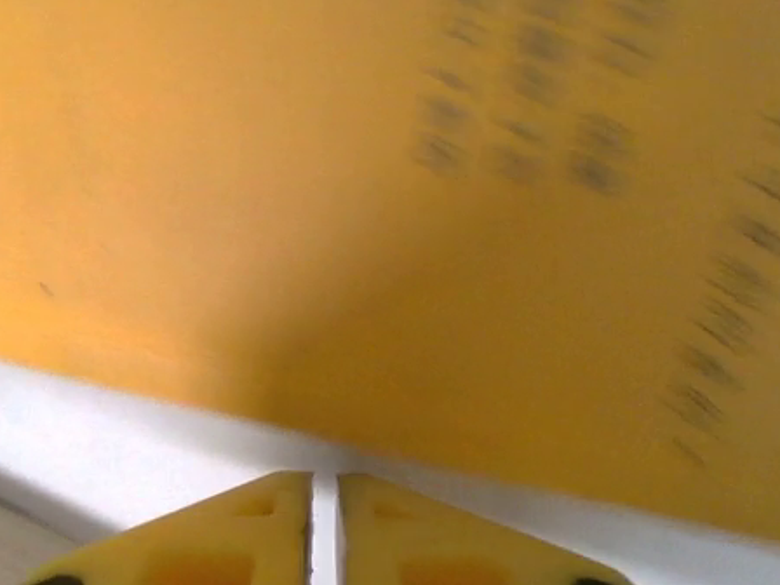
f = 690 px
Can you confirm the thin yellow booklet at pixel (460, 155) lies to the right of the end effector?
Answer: yes
